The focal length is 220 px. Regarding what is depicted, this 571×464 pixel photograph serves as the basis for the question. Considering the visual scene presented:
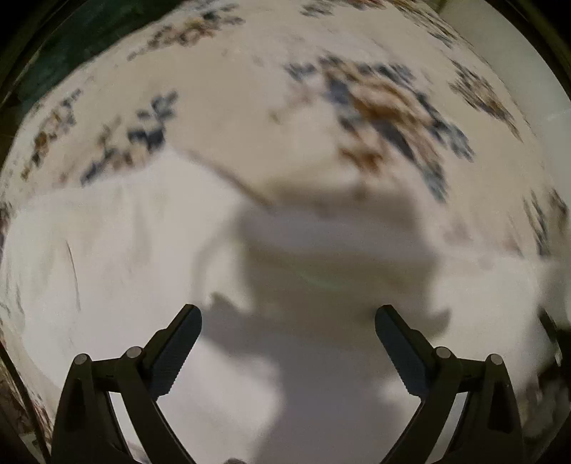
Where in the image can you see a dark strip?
[71,46]

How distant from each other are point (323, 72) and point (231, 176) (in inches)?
5.80

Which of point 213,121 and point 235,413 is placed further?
point 213,121

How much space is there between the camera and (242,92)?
0.572ft

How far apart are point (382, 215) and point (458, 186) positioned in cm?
10.6

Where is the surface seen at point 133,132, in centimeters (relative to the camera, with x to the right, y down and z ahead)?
(-15.8, -11.4, 16.4)

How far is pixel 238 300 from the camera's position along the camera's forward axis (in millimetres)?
142

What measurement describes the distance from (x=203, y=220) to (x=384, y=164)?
147 mm

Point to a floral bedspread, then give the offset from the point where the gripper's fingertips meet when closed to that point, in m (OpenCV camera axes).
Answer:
(375,100), offset (0.086, -0.172, 0.037)

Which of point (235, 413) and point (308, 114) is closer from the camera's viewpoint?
point (235, 413)

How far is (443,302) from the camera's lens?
0.474 feet

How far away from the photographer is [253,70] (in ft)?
0.600

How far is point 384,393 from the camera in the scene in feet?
0.426

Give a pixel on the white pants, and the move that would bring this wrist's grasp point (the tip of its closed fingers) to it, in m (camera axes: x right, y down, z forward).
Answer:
(107, 250), offset (-0.156, -0.028, 0.015)

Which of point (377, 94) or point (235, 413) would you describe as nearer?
point (235, 413)

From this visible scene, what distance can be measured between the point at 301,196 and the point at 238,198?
4.5 centimetres

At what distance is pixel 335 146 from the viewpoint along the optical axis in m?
0.158

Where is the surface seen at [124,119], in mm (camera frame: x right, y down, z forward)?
(-186, -141, 170)

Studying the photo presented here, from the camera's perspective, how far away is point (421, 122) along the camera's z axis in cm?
16.9

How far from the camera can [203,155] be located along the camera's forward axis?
15.7 cm
